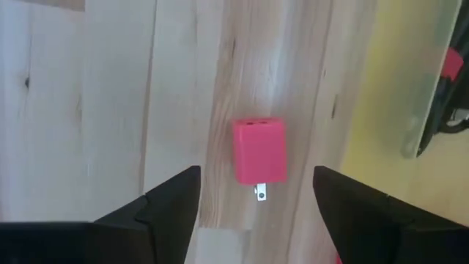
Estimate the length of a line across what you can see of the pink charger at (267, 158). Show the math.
Actual size ≈ 3.3 cm
Endpoints: (234, 160), (287, 158)
Size in pixels = √((287 − 234)² + (160 − 158)²) = 53 px
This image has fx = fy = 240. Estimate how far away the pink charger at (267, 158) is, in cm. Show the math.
Depth = focal length × actual size ÷ size in pixels = 240 × 3.3 ÷ 53 = 14.9 cm
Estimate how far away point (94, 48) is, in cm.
15.6
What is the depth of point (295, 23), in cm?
16.9
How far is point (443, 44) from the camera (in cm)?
16.9
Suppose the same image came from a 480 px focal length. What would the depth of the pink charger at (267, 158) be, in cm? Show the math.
Depth = focal length × actual size ÷ size in pixels = 480 × 3.3 ÷ 53 = 29.9 cm
